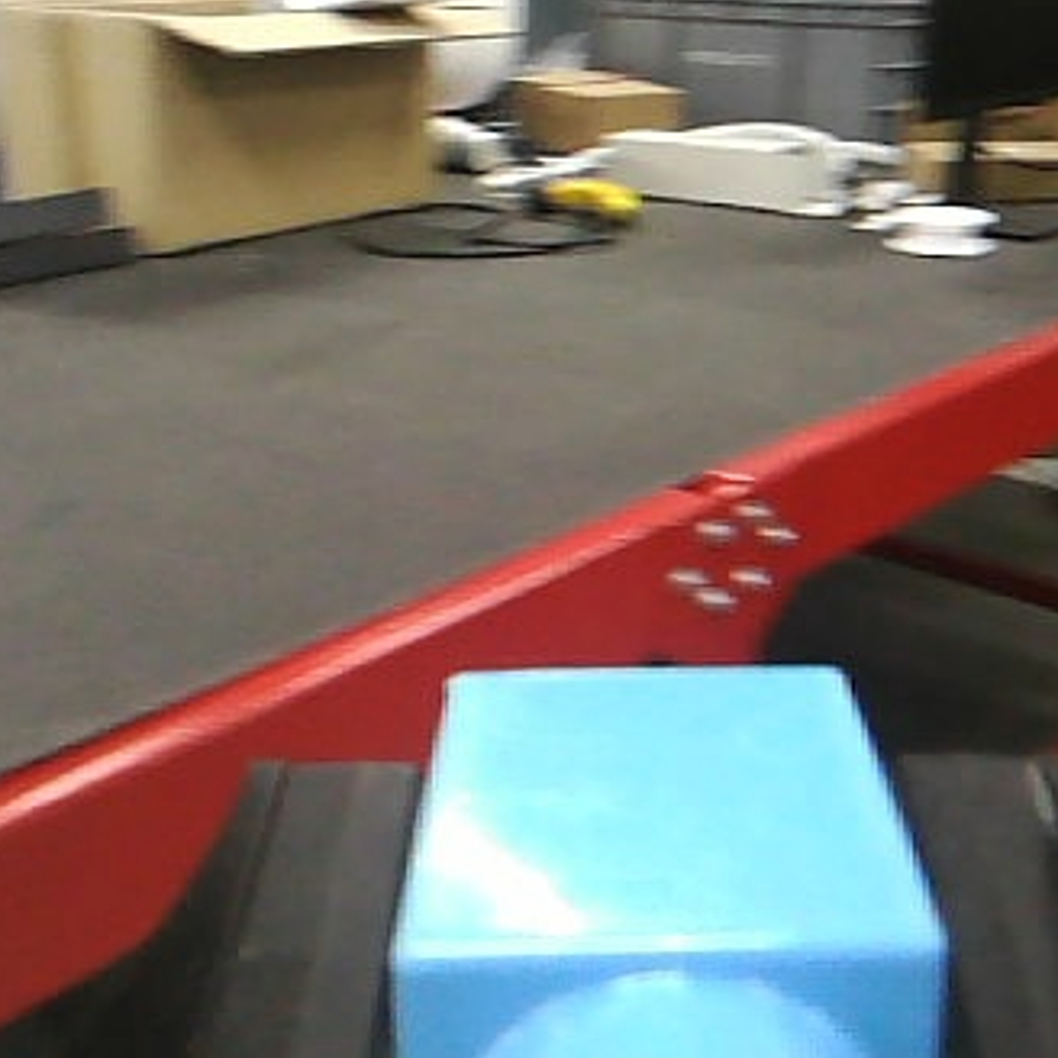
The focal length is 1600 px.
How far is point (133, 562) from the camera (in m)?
0.90
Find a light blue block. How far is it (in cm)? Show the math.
Position in the image: (669, 946)
Endpoints: (395, 969), (943, 969)
Apparent span = 943 − 395 = 548 px
Real span ≈ 3.1 cm
Distance = focal length × real span / apparent span = 1600 × 3.1 / 548 = 9.1 cm
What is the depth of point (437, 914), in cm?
9.3
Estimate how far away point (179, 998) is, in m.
0.09
